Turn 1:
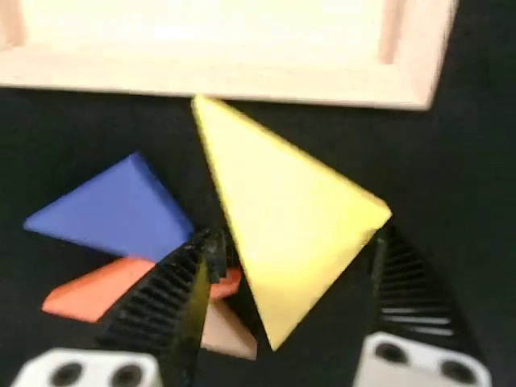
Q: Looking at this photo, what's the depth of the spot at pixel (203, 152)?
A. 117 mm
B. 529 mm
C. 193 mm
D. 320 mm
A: A
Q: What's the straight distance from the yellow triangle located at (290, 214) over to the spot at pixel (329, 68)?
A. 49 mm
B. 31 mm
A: A
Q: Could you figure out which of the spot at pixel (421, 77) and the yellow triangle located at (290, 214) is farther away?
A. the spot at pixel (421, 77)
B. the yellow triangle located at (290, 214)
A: B
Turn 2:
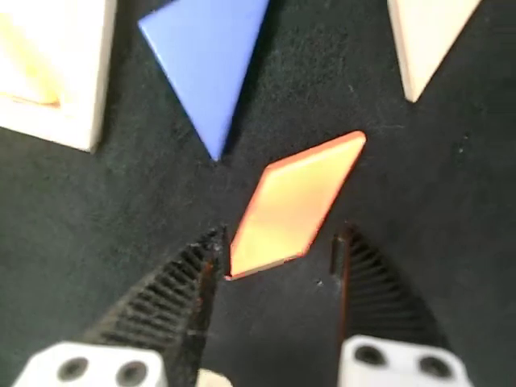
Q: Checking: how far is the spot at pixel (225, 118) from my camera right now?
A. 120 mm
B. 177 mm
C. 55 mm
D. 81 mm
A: A
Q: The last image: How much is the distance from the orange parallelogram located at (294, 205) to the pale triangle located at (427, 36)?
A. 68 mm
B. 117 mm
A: A
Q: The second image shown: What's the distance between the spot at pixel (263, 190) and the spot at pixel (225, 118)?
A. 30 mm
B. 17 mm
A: A
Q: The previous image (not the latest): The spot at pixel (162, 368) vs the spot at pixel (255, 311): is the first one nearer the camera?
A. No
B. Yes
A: B
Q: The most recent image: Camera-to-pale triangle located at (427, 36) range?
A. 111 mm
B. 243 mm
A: A
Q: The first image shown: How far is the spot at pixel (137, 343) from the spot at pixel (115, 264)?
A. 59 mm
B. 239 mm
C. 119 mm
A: A
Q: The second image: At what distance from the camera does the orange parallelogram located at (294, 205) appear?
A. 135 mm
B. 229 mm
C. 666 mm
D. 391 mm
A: A
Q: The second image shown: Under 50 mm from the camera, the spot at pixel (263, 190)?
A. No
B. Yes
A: A
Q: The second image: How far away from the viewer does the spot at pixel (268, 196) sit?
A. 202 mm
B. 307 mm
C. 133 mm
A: C
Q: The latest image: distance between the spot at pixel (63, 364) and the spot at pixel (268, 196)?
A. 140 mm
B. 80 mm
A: B
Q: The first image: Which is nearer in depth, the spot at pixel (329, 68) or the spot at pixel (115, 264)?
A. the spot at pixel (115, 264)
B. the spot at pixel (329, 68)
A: B
